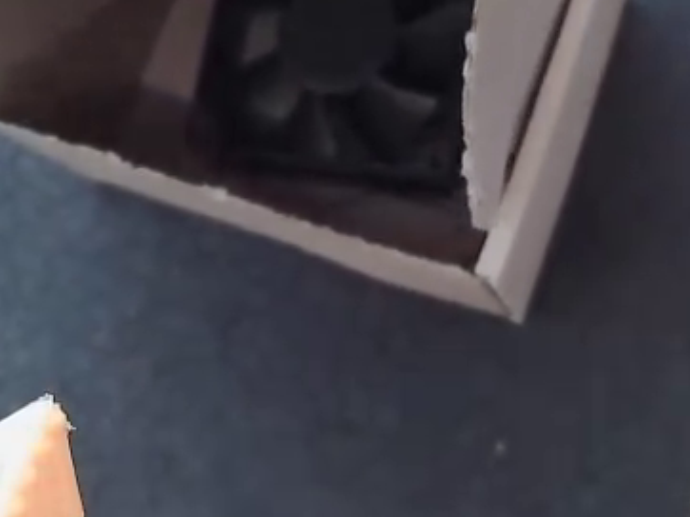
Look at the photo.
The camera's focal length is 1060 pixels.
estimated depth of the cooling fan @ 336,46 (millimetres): 343
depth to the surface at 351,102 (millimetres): 348
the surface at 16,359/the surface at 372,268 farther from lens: surface at 16,359
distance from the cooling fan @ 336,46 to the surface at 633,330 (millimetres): 136
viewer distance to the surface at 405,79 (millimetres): 346
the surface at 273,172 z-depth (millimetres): 364
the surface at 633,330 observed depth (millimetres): 337
